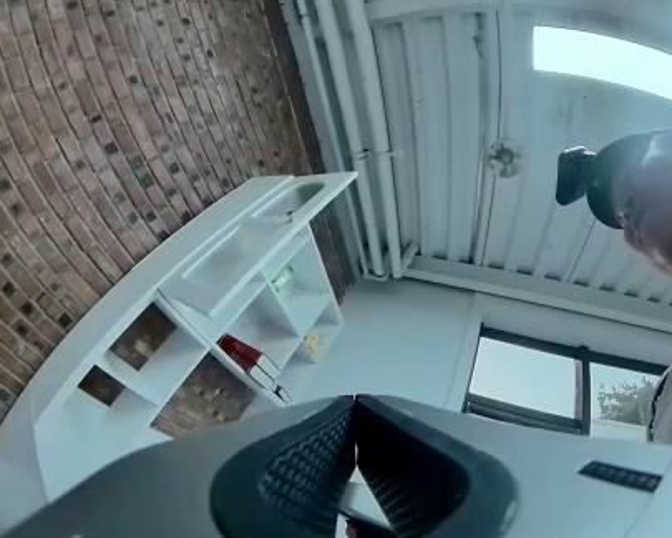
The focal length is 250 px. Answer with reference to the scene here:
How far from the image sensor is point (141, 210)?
0.78m

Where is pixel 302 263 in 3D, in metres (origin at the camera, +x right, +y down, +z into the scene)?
(-0.179, -0.032, 1.343)

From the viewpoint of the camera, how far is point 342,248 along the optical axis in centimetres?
207.2

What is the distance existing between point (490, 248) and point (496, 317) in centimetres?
57.2

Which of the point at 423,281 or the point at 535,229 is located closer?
the point at 535,229

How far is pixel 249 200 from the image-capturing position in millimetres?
888

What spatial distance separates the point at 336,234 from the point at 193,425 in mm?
1568

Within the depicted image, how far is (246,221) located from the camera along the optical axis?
0.83 metres

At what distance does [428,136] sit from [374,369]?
163.0 cm

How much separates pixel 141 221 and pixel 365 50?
1261 millimetres

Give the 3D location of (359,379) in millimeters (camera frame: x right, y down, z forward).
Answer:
(155, 753, 1613)

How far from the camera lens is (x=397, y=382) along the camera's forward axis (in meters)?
1.52

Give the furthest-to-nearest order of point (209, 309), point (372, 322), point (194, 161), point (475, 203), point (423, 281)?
point (423, 281)
point (372, 322)
point (475, 203)
point (194, 161)
point (209, 309)

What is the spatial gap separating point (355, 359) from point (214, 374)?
0.97 meters

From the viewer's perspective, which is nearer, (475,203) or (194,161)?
(194,161)

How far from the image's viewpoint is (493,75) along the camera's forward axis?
1.07 m

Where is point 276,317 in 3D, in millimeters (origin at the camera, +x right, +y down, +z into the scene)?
(-298, 242, 1216)

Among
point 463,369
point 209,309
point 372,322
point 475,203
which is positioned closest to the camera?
point 209,309

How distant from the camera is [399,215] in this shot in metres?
2.07

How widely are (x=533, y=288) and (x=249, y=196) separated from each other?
79.84 inches

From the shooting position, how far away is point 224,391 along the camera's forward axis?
47.60 inches

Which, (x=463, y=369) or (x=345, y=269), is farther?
(x=345, y=269)

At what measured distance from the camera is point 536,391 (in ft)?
4.77
